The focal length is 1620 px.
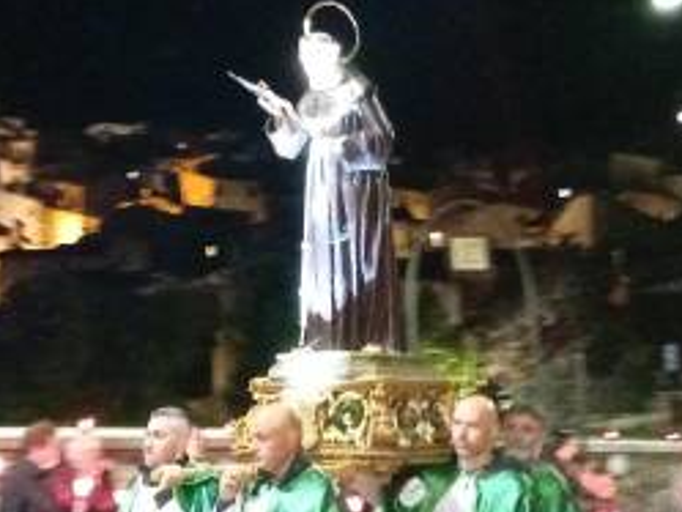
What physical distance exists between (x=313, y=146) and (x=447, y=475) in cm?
307

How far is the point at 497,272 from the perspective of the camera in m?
56.2

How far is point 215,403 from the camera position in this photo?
4300 cm

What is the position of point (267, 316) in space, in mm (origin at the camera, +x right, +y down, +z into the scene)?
(-2159, 1753, 47209)

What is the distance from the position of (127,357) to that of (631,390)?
571 inches

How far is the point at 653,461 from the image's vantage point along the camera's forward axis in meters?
20.7

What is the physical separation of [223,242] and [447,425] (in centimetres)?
5031

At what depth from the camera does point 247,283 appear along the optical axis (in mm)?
47899

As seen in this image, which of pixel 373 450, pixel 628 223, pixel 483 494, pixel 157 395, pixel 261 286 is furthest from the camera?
pixel 628 223

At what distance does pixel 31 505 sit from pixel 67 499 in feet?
1.35

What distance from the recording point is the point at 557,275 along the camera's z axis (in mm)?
53004

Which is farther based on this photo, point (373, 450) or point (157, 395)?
point (157, 395)

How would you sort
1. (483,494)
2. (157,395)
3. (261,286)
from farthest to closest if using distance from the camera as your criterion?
(261,286)
(157,395)
(483,494)

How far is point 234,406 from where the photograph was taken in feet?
144

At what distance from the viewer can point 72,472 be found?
1184 cm

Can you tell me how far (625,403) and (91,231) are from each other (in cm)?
2784

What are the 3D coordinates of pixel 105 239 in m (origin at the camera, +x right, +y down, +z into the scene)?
(-8.80, -0.61, 60.19)

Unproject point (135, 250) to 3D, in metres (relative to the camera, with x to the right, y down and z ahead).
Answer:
(-7.49, -0.20, 58.77)

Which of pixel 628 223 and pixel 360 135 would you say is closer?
pixel 360 135

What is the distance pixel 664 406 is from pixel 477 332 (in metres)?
7.00

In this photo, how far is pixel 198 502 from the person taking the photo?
25.8ft

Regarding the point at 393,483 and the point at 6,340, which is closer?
the point at 393,483

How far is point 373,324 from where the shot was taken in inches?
421
